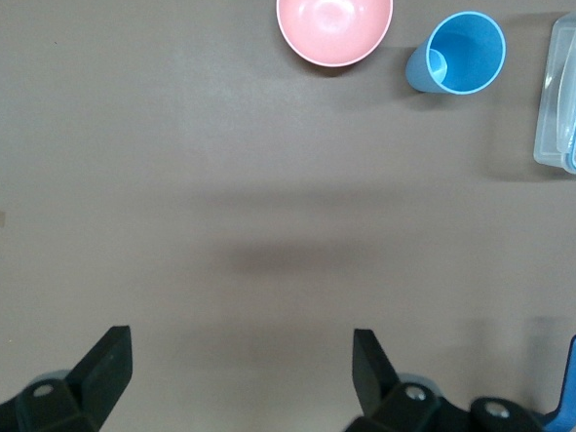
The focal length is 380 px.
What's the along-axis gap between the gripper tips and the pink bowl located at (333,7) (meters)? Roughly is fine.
Roughly 0.34 meters
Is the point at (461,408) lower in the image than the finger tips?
Yes
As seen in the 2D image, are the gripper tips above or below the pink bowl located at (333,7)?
Below
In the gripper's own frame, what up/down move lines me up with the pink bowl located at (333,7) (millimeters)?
Up by 263 millimeters
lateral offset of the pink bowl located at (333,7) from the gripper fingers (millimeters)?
Right by 93 millimeters
